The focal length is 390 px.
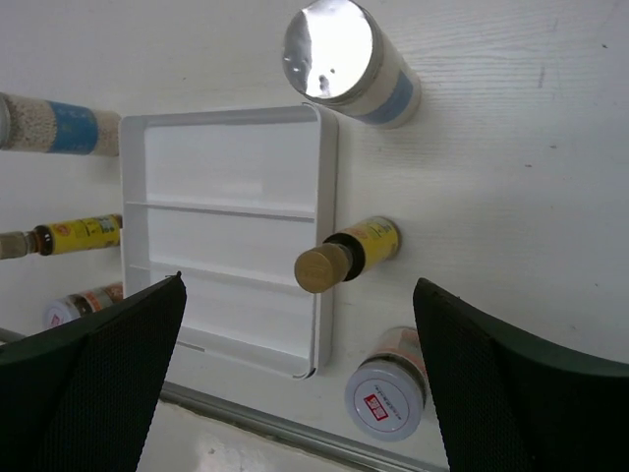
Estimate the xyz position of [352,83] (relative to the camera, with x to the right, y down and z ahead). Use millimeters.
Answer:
(21, -90, 217)

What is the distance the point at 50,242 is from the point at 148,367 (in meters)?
0.407

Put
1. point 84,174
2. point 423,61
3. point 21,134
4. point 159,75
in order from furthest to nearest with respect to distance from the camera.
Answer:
point 84,174 → point 159,75 → point 21,134 → point 423,61

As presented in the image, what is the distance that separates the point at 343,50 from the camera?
0.706ft

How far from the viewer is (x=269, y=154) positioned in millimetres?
408

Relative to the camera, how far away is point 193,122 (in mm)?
445

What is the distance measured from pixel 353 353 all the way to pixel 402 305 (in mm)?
79

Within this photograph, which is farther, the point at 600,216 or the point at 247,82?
the point at 247,82

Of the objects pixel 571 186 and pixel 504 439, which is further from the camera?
pixel 571 186

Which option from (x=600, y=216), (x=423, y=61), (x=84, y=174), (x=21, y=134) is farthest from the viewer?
(x=84, y=174)

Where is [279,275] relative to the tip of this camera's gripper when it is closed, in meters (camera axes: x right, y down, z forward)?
(-0.032, 0.021, 0.274)

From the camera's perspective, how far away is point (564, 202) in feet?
0.998

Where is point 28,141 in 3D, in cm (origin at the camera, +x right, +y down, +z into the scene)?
(-30.3, -10.6, 40.2)

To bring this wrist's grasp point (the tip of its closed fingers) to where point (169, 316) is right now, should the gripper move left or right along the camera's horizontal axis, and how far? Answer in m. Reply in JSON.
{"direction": "left", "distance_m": 0.044}

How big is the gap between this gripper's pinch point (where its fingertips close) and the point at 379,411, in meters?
0.196

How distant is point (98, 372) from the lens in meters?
0.090

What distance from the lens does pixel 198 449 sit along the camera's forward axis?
526 millimetres

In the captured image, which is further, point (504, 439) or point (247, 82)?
point (247, 82)

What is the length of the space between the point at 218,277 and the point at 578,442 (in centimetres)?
43.0

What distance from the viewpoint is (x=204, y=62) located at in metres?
0.431

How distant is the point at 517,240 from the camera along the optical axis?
0.323 metres

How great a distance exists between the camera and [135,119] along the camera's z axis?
1.498ft

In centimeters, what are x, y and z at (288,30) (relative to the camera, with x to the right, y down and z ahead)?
(-1.6, -12.5, 22.7)

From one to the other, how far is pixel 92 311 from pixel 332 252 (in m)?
0.391

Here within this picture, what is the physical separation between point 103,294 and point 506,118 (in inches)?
20.38

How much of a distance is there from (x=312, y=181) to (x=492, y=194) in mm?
169

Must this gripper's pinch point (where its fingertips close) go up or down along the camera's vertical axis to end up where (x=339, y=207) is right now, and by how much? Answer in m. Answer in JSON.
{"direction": "up", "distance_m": 0.051}
